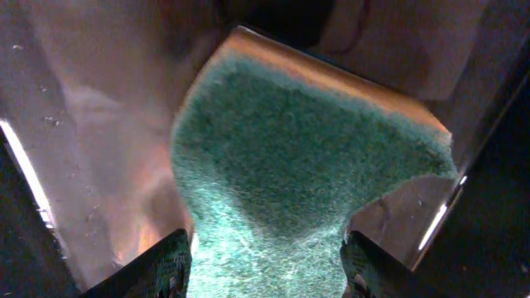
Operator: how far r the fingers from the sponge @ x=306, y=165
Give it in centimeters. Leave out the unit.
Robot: 3.9
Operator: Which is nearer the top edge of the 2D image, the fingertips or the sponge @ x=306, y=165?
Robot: the sponge @ x=306, y=165
